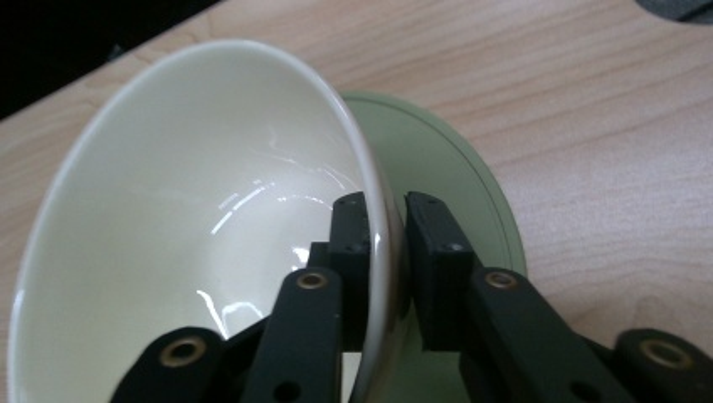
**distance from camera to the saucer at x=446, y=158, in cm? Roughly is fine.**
13

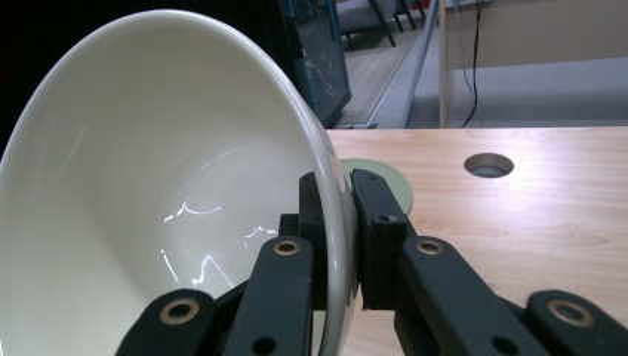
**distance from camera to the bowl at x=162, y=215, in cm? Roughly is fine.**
19

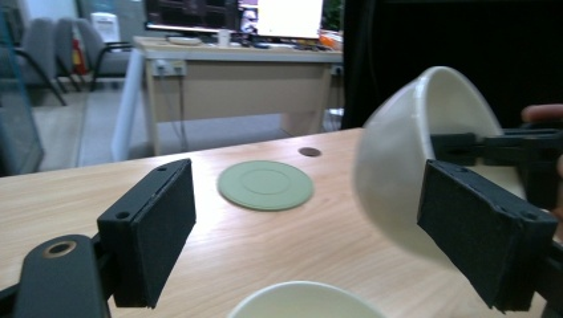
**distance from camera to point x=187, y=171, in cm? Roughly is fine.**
9

